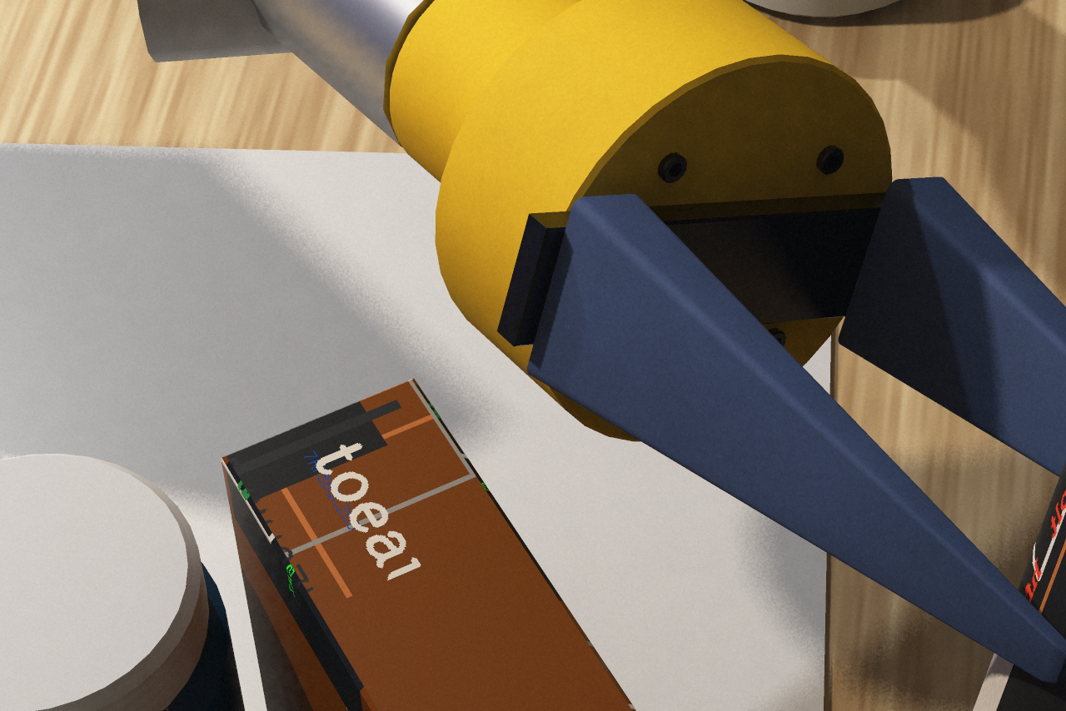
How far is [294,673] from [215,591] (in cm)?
2.4

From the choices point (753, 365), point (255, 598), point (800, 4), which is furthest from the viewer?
point (800, 4)

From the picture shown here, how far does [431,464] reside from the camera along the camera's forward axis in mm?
508

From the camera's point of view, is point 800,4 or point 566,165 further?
point 800,4

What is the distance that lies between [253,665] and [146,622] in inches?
7.14

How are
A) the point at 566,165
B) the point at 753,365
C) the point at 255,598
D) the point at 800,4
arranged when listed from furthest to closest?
the point at 800,4 > the point at 255,598 > the point at 566,165 > the point at 753,365

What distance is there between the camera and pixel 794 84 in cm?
50.4

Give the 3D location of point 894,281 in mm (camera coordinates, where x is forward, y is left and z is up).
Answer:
(521, -61, 12)

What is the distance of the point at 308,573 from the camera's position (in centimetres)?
49.4

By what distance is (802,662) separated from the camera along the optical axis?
2.247 ft

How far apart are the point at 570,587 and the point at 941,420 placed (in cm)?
10.1

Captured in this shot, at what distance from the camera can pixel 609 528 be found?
2.336 ft

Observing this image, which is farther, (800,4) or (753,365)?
(800,4)

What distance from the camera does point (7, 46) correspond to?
2.734ft

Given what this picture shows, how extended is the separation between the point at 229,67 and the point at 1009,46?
0.678 ft

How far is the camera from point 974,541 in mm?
708

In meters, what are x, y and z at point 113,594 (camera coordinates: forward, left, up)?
(0.515, 0.070, -0.040)

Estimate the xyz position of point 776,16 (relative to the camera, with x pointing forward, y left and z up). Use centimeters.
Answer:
(82.8, -6.5, 9.1)

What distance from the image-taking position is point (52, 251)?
779 millimetres

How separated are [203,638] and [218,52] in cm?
14.0

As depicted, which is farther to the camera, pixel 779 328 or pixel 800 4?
pixel 800 4

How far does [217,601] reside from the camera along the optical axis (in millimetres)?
537

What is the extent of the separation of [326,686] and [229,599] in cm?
20.2
